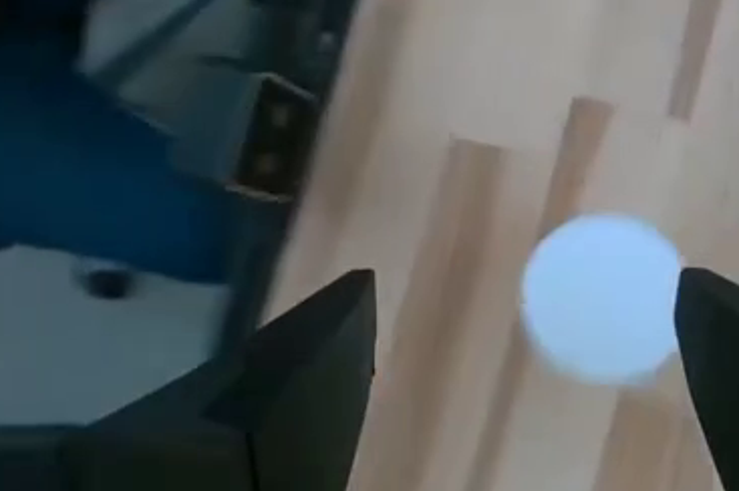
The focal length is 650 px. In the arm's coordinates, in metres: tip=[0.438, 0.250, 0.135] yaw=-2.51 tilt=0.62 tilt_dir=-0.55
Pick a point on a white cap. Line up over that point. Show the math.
White cap: at (603, 298)
Where the gripper would land: (567, 309)
Gap right in the picture ≈ 0.009 m
Gap up in the picture ≈ 0.002 m
Picture right, in the arm's axes = (cos(yaw), sin(yaw)) = (cos(-2.51), sin(-2.51)) = (-0.807, -0.590)
Picture up, in the arm's axes = (-sin(yaw), cos(yaw)) = (0.590, -0.807)
Move = gap right × picture right + gap up × picture up = 0.009 × (-0.807, -0.590) + 0.002 × (0.590, -0.807) = (-0.006, -0.007) m
Target = tip + move = (0.438, 0.250) + (-0.006, -0.007) = (0.432, 0.243) m
Length of the move = √((-0.006)² + (-0.007)²) = 0.009 m
Lined up already (within 0.02 m)? 0.009 < 0.02, so yes
